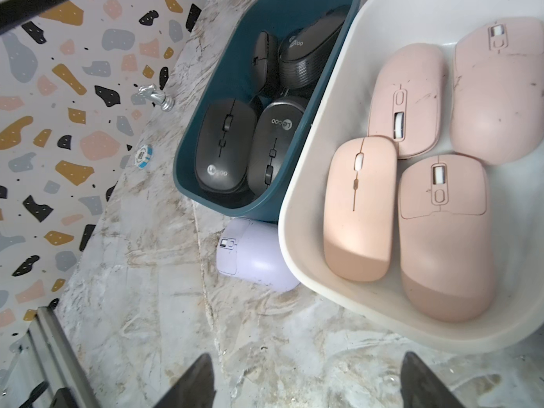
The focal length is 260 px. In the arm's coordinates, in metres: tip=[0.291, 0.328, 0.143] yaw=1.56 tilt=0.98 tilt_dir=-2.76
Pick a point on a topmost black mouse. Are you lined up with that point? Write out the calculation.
Topmost black mouse: pixel (307, 47)
Going straight down, the gripper lands at: (392, 354)
Error right in the image ≈ -0.031 m
Error up in the image ≈ 0.241 m
Image right, in the arm's axes = (cos(yaw), sin(yaw)) = (cos(1.56), sin(1.56)) = (0.011, 1.000)
Image up, in the arm's axes = (-sin(yaw), cos(yaw)) = (-1.000, 0.011)
Move = error right · image right + error up · image up = -0.031 · (0.011, 1.000) + 0.241 · (-1.000, 0.011) = (-0.241, -0.028) m
Target = tip + move = (0.291, 0.328) + (-0.241, -0.028) = (0.050, 0.300) m
Distance to move = √((-0.241)² + (-0.028)²) = 0.243 m
Lined up (within 0.02 m)? 0.243 ≥ 0.02, so no
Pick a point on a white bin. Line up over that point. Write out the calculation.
White bin: pixel (539, 186)
Going straight down, the gripper lands at: (392, 354)
Error right in the image ≈ 0.110 m
Error up in the image ≈ 0.098 m
Image right, in the arm's axes = (cos(yaw), sin(yaw)) = (cos(1.56), sin(1.56)) = (0.011, 1.000)
Image up, in the arm's axes = (-sin(yaw), cos(yaw)) = (-1.000, 0.011)
Move = error right · image right + error up · image up = 0.110 · (0.011, 1.000) + 0.098 · (-1.000, 0.011) = (-0.097, 0.111) m
Target = tip + move = (0.291, 0.328) + (-0.097, 0.111) = (0.194, 0.439) m
Distance to move = √((-0.097)² + 0.111²) = 0.147 m
Already lined up (within 0.02 m)? 0.147 ≥ 0.02, so no
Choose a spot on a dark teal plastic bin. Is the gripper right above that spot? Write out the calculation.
Dark teal plastic bin: pixel (291, 5)
Going straight down, the gripper lands at: (392, 354)
Error right in the image ≈ -0.058 m
Error up in the image ≈ 0.337 m
Image right, in the arm's axes = (cos(yaw), sin(yaw)) = (cos(1.56), sin(1.56)) = (0.011, 1.000)
Image up, in the arm's axes = (-sin(yaw), cos(yaw)) = (-1.000, 0.011)
Move = error right · image right + error up · image up = -0.058 · (0.011, 1.000) + 0.337 · (-1.000, 0.011) = (-0.338, -0.054) m
Target = tip + move = (0.291, 0.328) + (-0.338, -0.054) = (-0.047, 0.274) m
Distance to move = √((-0.338)² + (-0.054)²) = 0.342 m
Lined up (within 0.02 m)? 0.342 ≥ 0.02, so no
